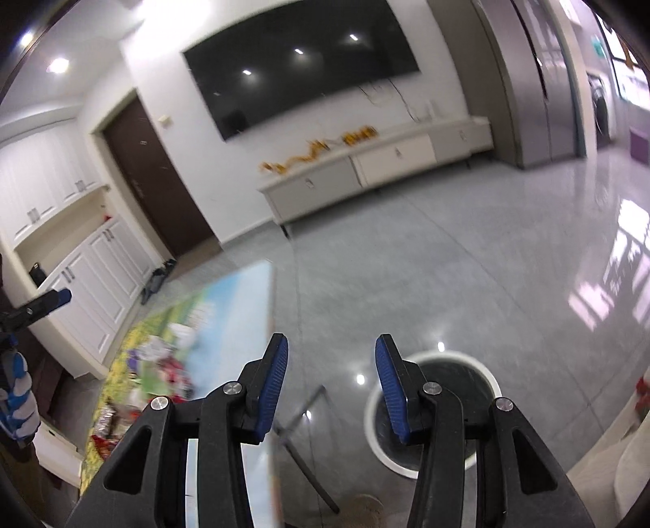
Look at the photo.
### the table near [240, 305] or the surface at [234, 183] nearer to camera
The table near [240, 305]

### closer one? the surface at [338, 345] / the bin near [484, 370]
The bin near [484, 370]

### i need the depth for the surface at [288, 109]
56.4 in

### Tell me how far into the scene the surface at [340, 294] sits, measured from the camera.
42.9 in

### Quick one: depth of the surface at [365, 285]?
42.2 in

